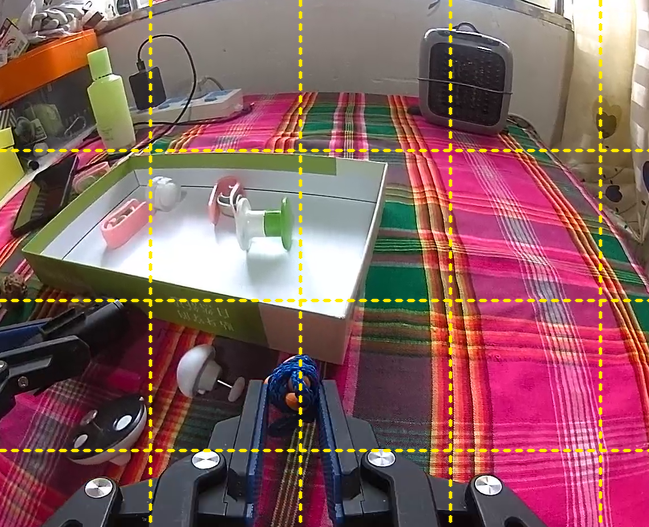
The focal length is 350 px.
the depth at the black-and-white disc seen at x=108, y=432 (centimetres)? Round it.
About 11 cm.
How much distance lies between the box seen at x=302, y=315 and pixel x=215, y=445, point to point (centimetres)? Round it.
About 7 cm.
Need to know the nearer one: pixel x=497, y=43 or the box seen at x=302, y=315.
The box seen at x=302, y=315.
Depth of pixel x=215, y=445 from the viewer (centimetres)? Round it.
About 8 cm.
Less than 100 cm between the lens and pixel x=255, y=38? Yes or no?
Yes.
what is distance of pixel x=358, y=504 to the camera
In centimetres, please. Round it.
About 6 cm.
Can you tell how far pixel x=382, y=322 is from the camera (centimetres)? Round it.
About 18 cm.
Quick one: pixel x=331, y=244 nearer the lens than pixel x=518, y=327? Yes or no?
No.
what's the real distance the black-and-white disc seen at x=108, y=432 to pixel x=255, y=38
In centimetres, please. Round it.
About 67 cm.
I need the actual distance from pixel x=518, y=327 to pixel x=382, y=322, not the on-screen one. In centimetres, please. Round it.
About 8 cm.
